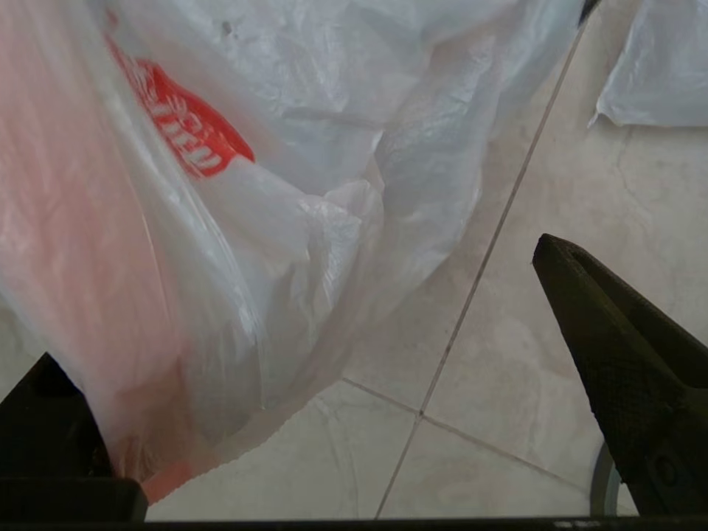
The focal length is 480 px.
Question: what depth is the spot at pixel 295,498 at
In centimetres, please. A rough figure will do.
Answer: Roughly 39 centimetres.

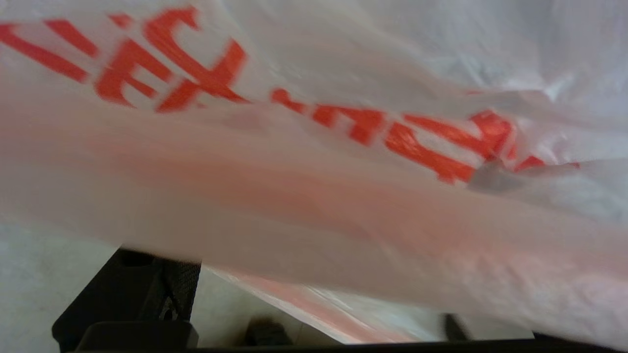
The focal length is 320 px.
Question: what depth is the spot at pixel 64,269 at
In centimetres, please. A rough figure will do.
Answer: Roughly 42 centimetres.

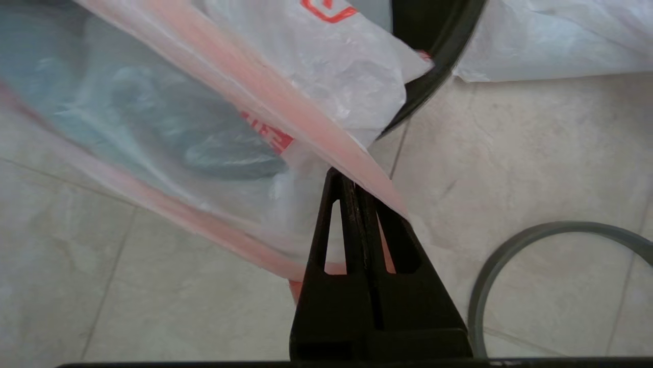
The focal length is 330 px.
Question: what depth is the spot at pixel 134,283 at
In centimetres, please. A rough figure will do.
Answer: Roughly 43 centimetres.

